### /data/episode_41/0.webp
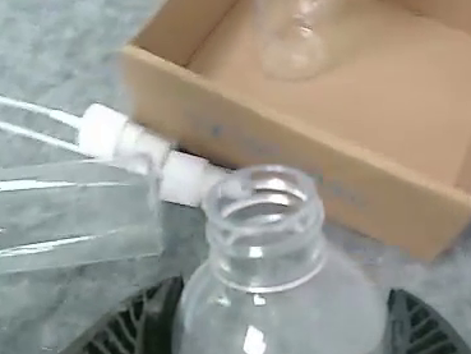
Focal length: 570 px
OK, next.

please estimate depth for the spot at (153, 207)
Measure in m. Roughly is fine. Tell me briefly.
I'd estimate 0.26 m.
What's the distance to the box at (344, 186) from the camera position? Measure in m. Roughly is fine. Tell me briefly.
Around 0.24 m.
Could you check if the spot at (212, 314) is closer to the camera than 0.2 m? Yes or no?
Yes.
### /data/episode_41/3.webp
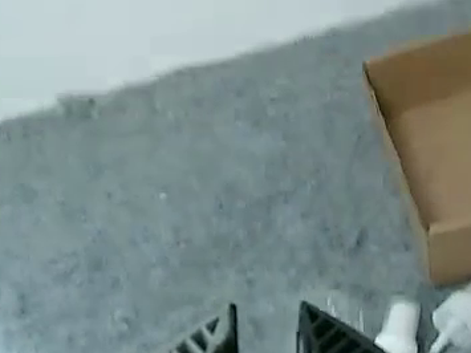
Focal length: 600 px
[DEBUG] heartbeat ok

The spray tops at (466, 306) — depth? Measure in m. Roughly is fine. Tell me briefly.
It's about 0.29 m away.
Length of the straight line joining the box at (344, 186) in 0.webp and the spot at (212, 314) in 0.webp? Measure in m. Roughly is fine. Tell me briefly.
roughly 0.14 m
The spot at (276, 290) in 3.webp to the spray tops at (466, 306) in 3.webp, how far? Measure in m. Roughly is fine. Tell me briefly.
approx 0.11 m
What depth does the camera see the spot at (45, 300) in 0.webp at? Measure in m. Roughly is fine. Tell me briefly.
About 0.24 m.
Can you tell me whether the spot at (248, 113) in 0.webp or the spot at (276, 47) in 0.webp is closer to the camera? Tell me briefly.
Closer: the spot at (248, 113) in 0.webp
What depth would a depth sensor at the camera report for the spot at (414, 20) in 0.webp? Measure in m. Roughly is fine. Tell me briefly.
Somewhere near 0.34 m.
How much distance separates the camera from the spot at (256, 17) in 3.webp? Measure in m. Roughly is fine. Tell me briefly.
Approximately 0.51 m.
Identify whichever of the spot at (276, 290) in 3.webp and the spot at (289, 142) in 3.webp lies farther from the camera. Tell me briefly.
The spot at (289, 142) in 3.webp is deeper.
